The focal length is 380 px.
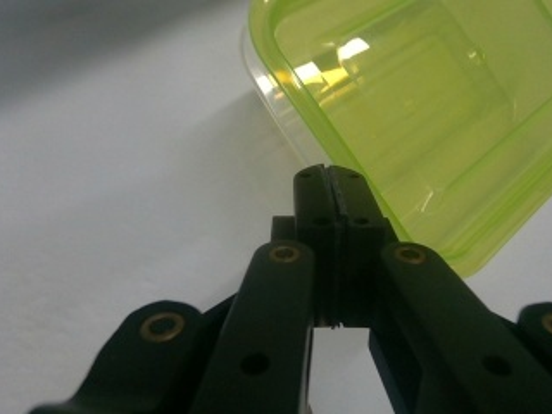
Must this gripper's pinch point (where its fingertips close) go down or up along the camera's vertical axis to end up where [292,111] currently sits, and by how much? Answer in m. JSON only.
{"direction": "up", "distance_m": 0.043}

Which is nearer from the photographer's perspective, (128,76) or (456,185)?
(128,76)

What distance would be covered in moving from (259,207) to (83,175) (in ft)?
0.21

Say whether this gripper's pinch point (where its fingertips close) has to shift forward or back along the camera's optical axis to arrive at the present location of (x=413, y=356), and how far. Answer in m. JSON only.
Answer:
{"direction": "back", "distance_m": 0.049}

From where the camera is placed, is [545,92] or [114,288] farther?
[545,92]

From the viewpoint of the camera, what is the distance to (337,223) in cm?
8.4

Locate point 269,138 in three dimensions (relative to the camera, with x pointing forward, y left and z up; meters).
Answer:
(0.155, 0.002, 0.028)

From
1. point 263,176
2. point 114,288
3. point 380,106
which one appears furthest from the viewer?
point 380,106

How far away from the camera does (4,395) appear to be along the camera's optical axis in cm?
11.9

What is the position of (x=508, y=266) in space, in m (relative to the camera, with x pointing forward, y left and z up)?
(0.174, -0.113, -0.029)

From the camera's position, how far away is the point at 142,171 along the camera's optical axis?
0.14 meters

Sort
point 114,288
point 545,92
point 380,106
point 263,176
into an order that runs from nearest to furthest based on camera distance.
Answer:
1. point 114,288
2. point 263,176
3. point 380,106
4. point 545,92

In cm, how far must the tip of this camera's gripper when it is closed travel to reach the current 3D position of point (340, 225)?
2.7

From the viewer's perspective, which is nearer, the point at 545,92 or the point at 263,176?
the point at 263,176

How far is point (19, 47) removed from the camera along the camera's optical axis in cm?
13.8

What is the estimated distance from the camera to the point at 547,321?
5.8cm

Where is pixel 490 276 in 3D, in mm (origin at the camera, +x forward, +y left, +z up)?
(170, -102, -33)

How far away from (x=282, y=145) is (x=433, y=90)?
0.284 ft

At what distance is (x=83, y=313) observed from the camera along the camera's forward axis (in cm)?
12.8

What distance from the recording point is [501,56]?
0.20m

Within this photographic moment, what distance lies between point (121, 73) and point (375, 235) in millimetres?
117

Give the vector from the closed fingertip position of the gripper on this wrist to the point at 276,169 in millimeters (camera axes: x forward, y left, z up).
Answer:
(43, 17, 17)

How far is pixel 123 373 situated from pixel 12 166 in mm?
108

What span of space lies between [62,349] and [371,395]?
0.11 m

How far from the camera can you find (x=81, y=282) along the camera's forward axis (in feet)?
0.42

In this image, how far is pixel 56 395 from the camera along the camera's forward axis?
0.400 ft

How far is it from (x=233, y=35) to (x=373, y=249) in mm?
119
